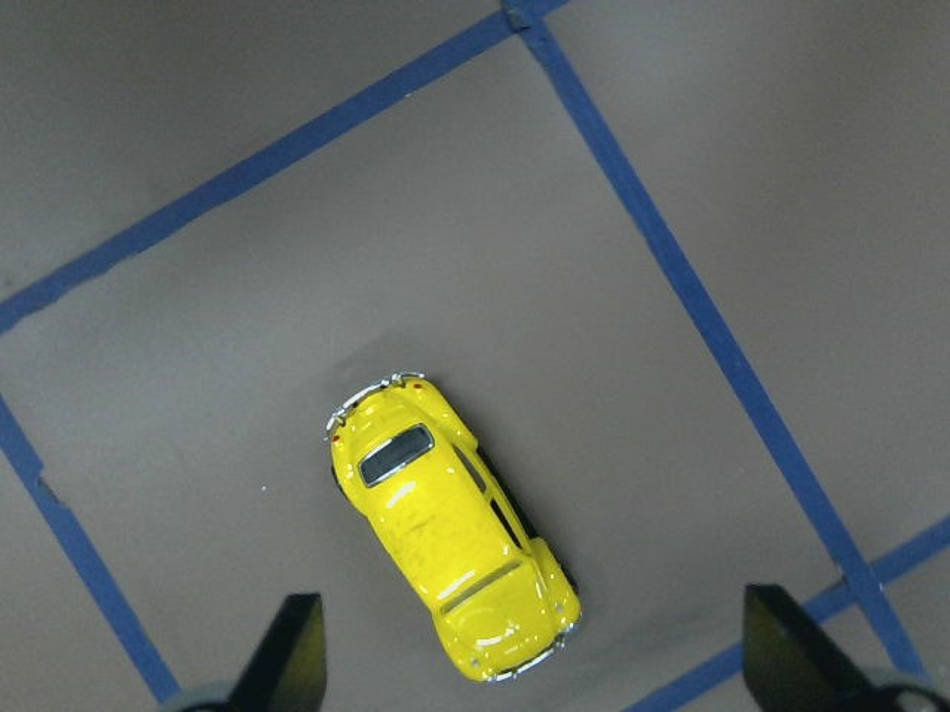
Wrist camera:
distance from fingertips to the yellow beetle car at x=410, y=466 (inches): 3
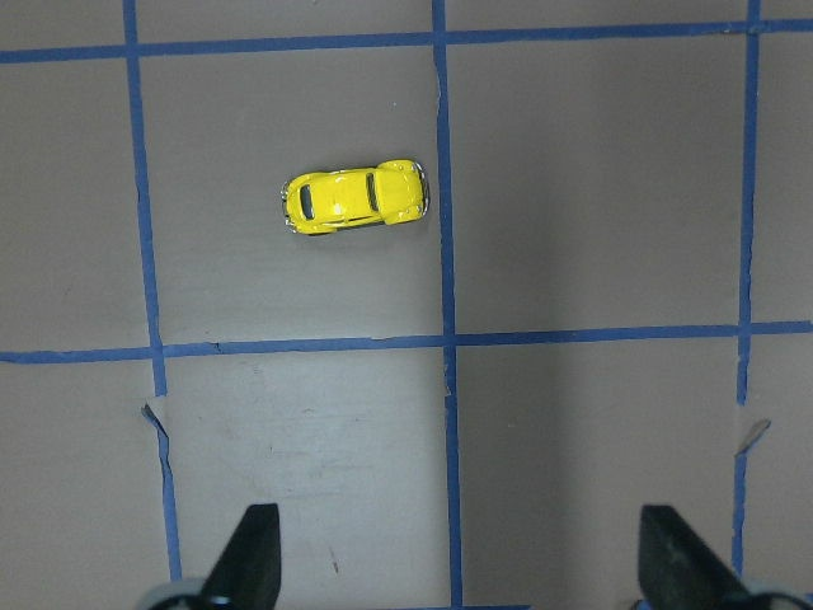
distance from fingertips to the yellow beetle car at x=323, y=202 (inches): 13
